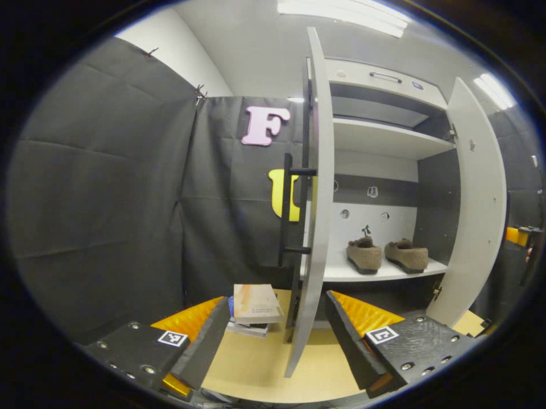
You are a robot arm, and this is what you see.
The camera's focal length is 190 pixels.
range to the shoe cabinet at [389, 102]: 45.1 cm
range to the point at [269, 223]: 105.3 cm
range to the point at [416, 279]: 51.7 cm
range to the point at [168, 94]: 76.5 cm
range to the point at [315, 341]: 43.8 cm
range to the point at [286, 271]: 104.1 cm
